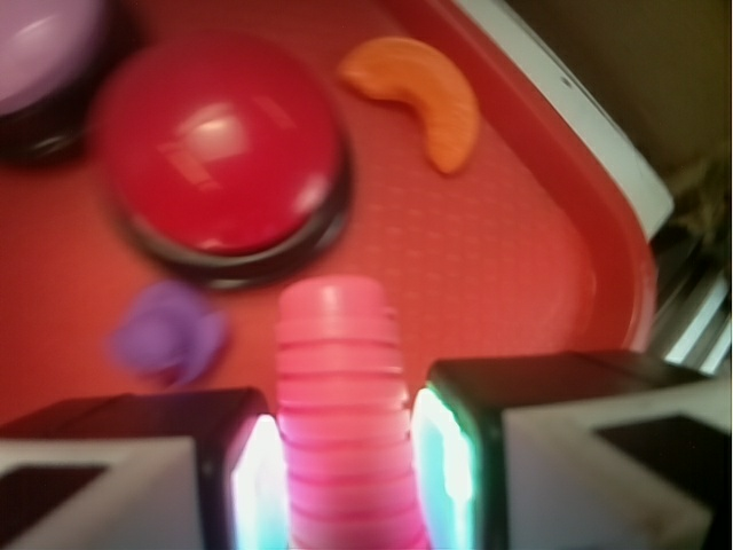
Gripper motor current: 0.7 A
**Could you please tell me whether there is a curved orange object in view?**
Yes, there is a curved orange object in view.

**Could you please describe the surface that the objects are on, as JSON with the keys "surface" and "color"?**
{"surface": "tray", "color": "red"}

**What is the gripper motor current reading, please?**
It is 0.7 A.

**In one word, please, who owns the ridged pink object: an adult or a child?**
Unknown

**How far from the camera would you say pixel [685, 132] is, in centimetres? Format: JSON**
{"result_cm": 16.6}

**Tell me the distance from the viewpoint to the spot at [170, 332]. Give it in centimetres. Format: JSON**
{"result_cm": 11.2}

